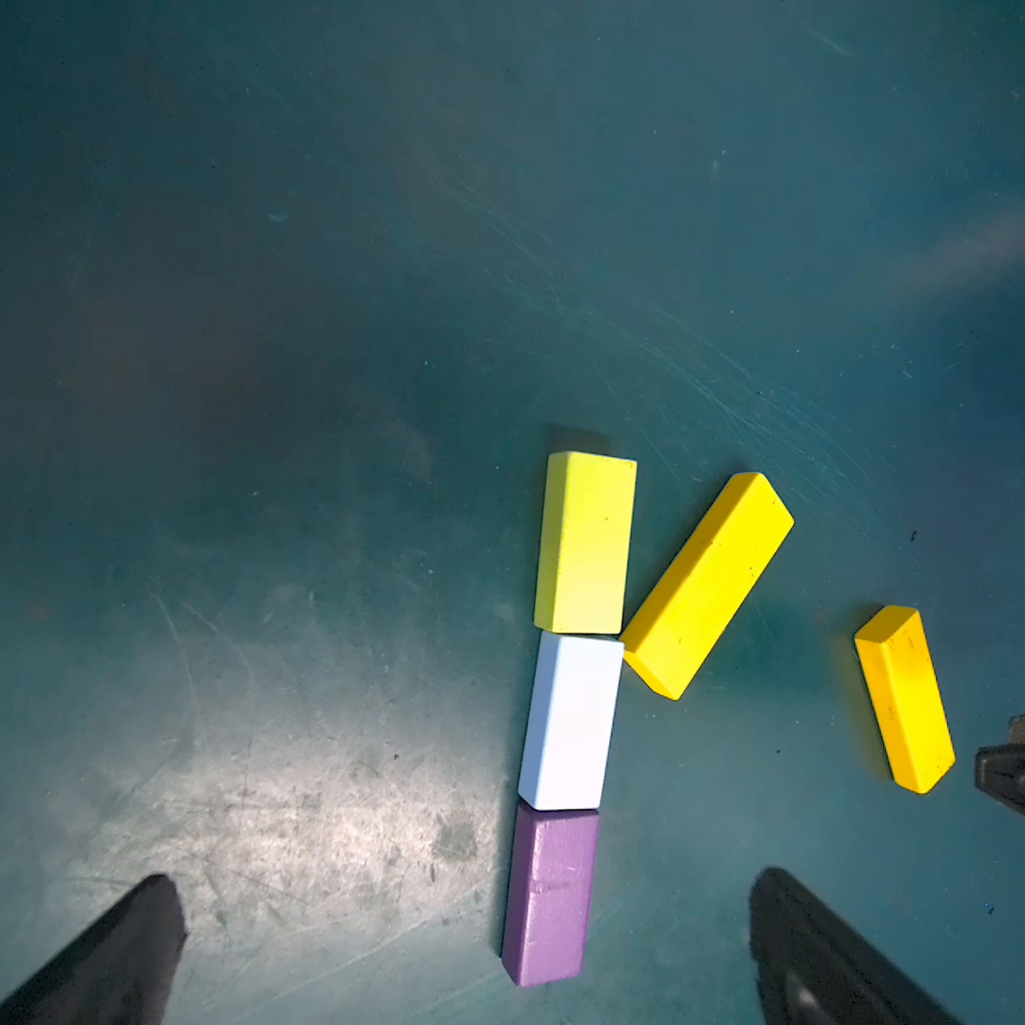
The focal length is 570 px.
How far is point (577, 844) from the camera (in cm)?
21.3
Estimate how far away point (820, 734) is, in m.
0.278
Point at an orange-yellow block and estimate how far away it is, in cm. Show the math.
Position in the image: (893, 649)
Edge pixels: (883, 609), (927, 791)
Span in the image = √((927 − 883)² + (791 − 609)²) = 187 px
Physical span ≈ 9.4 cm
Distance = focal length × physical span ÷ span in the image = 570 × 9.4 ÷ 187 = 28.7 cm
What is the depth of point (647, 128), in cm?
20.8
